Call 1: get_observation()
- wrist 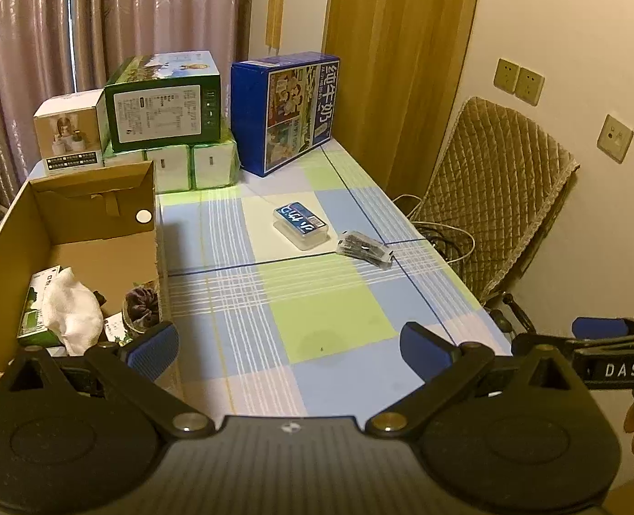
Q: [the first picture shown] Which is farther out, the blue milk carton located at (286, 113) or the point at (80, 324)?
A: the blue milk carton located at (286, 113)
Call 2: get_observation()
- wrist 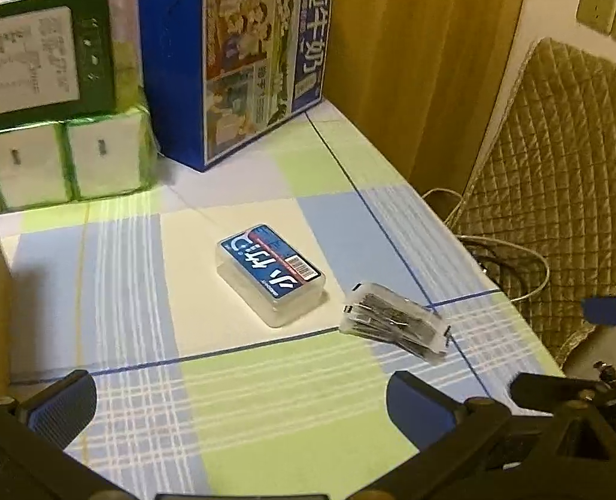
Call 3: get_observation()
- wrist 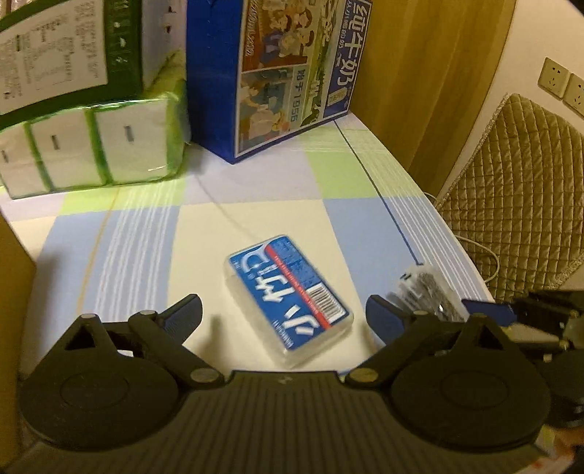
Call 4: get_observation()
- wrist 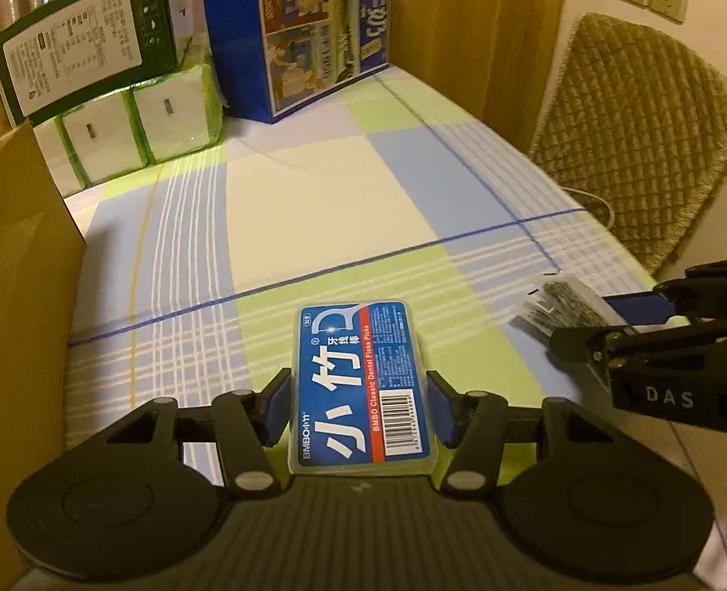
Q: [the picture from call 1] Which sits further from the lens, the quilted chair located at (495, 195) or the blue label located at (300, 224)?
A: the quilted chair
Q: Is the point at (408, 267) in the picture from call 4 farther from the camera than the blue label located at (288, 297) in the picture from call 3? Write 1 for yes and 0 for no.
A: 1
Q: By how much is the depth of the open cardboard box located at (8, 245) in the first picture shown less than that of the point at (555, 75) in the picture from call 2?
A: 40.1 cm
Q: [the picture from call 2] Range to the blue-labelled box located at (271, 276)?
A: approximately 34.5 cm
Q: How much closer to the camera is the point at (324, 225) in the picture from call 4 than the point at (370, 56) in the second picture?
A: 45.7 cm
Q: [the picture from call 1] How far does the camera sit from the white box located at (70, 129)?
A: approximately 46.1 cm
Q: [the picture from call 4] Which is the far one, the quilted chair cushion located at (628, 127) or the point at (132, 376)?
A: the quilted chair cushion located at (628, 127)
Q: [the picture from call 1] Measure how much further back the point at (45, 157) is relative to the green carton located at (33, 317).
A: approximately 16.8 cm
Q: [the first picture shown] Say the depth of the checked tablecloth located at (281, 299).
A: approximately 45.7 cm
